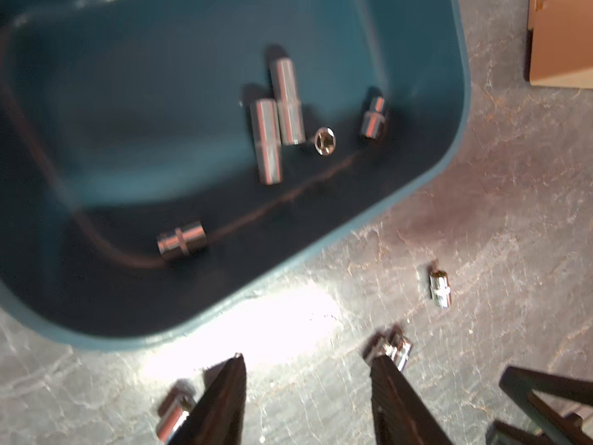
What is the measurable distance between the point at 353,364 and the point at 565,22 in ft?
1.14

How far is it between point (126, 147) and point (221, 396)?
0.14m

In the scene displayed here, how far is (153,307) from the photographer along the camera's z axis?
0.458 ft

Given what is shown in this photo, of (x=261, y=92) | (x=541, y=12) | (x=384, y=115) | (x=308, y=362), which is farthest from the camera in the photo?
(x=541, y=12)

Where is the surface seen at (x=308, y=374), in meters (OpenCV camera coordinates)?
(0.010, 0.116, 0.237)

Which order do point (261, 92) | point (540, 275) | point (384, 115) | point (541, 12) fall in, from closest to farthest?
point (261, 92) < point (384, 115) < point (541, 12) < point (540, 275)

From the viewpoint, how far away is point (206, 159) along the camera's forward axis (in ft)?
0.58

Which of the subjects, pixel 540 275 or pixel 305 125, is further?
pixel 540 275

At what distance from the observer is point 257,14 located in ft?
0.57

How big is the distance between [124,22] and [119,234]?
108 mm

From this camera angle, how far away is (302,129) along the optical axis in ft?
0.60

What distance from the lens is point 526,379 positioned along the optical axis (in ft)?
0.55

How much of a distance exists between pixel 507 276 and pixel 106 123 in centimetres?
40.0

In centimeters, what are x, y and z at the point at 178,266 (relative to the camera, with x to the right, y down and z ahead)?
(-6.9, 2.4, 17.0)

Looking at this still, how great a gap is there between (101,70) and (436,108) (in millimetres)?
199

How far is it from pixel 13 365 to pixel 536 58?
0.47 meters

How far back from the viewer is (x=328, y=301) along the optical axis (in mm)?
234

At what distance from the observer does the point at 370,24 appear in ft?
0.65

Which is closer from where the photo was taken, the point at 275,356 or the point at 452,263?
the point at 275,356

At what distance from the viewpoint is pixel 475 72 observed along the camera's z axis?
253 millimetres

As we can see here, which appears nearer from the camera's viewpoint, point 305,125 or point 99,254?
point 99,254

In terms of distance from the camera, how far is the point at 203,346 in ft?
0.66

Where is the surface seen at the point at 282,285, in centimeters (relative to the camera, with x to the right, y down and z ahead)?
(-1.0, 4.4, 21.6)
